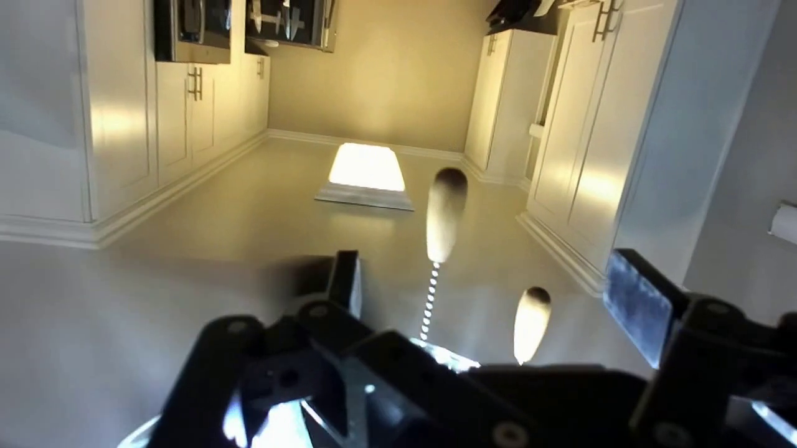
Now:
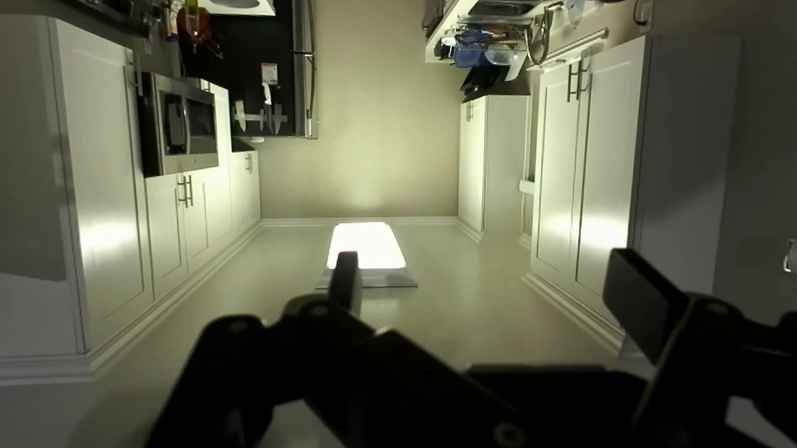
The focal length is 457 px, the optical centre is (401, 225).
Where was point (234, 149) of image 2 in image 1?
[247, 50]
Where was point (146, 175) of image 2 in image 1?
[157, 58]
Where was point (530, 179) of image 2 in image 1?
[541, 123]
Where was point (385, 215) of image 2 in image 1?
[392, 142]
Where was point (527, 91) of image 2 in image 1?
[554, 30]
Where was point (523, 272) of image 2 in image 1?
[518, 213]
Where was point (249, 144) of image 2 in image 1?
[263, 48]
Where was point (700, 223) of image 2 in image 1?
[697, 182]
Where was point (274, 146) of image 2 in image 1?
[288, 54]
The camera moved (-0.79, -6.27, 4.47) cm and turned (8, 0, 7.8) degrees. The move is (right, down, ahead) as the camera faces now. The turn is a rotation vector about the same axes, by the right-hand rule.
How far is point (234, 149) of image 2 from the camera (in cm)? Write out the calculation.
Match in image 1: (247, 50)
Lens distortion: small
With the camera's turn undone = (247, 50) rotated by (-8, 0, -7.8) degrees = (236, 141)
Shift in y = 141 − 149 = -8 px, too small to triangulate
Depth by eye ≈ 319.3 cm
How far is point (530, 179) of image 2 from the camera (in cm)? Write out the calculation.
Match in image 1: (541, 123)
Lens distortion: small
With the camera's turn undone = (541, 123) rotated by (-8, 0, -7.8) degrees = (527, 171)
Shift in y = 171 − 179 = -8 px, too small to triangulate
Depth by eye ≈ 340.9 cm
